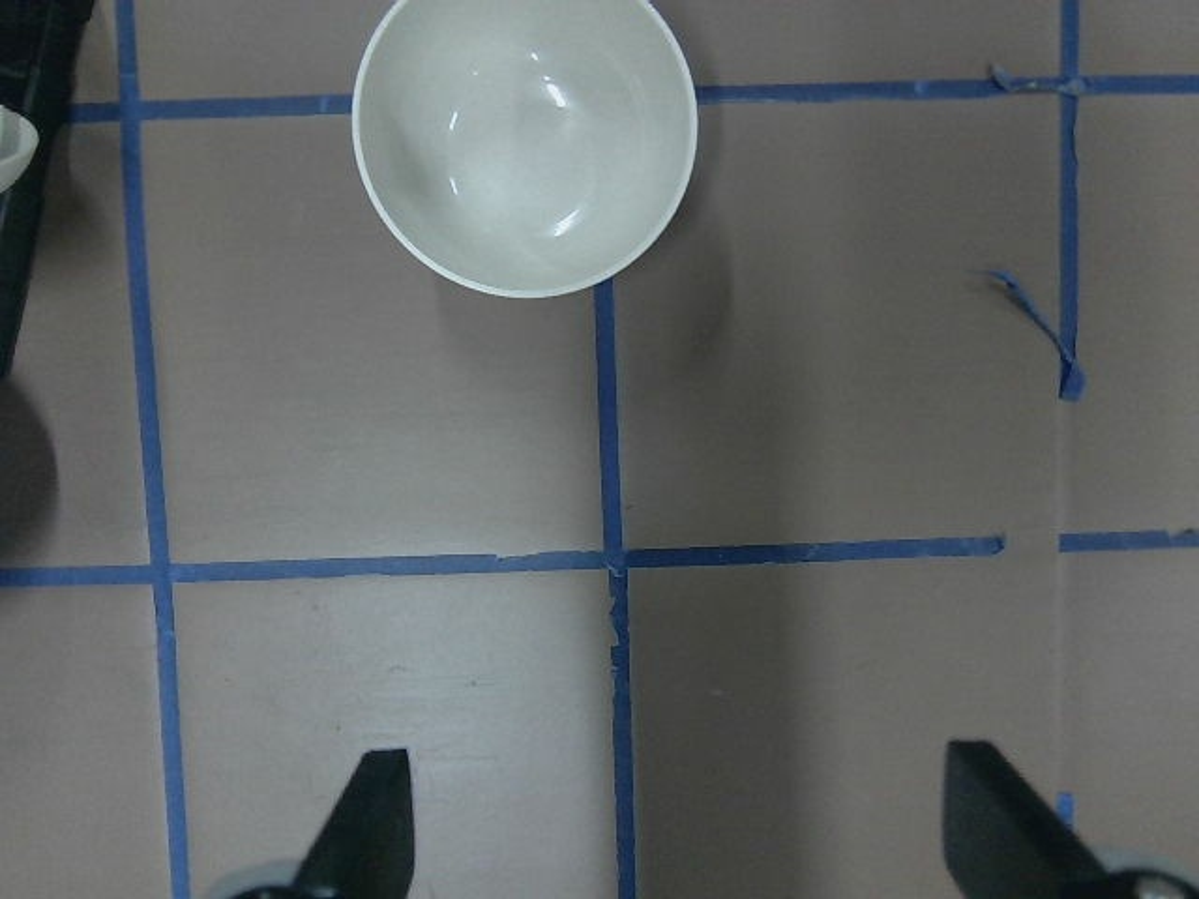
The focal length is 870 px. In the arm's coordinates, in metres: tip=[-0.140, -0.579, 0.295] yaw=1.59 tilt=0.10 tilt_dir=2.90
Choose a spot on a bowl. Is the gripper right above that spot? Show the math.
Bowl: pixel (527, 126)
Spot straight below the gripper: (618, 553)
Offset right in the image ≈ -0.043 m
Offset up in the image ≈ 0.219 m
Image right, in the arm's axes = (cos(yaw), sin(yaw)) = (cos(1.59), sin(1.59)) = (-0.019, 1.000)
Image up, in the arm's axes = (-sin(yaw), cos(yaw)) = (-1.000, -0.019)
Move = offset right × image right + offset up × image up = -0.043 × (-0.019, 1.000) + 0.219 × (-1.000, -0.019) = (-0.218, -0.047) m
Target = tip + move = (-0.140, -0.579) + (-0.218, -0.047) = (-0.358, -0.626) m
Distance to move = √((-0.218)² + (-0.047)²) = 0.223 m
Lined up (within 0.02 m)? 0.223 ≥ 0.02, so no
